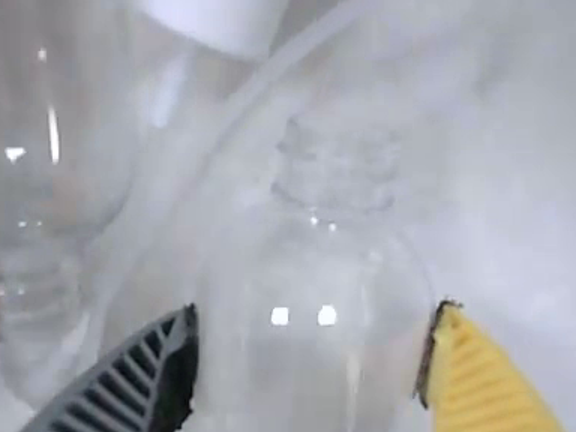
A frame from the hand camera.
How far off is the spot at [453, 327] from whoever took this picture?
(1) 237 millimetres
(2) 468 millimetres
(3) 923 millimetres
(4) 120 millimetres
(4)
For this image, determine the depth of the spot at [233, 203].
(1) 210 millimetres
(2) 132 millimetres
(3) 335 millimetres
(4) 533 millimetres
(2)
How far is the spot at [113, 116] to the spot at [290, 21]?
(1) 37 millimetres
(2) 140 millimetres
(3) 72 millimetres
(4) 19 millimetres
(1)
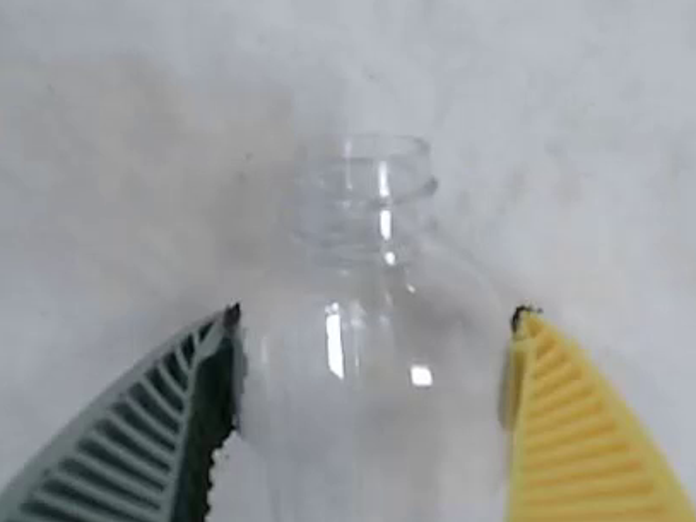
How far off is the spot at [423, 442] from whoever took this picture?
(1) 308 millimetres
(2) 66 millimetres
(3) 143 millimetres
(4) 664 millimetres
(3)
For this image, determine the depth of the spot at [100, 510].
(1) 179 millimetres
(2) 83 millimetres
(2)
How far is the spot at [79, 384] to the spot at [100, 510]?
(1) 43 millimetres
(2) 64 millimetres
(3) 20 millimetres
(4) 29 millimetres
(2)
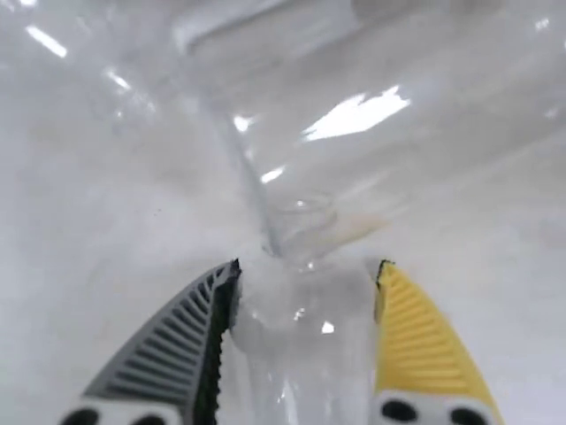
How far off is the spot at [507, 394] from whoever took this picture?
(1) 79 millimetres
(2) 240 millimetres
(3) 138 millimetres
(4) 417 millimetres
(3)
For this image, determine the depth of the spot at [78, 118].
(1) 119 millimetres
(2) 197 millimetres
(1)
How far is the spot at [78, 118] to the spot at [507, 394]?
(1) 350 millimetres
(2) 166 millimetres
(2)
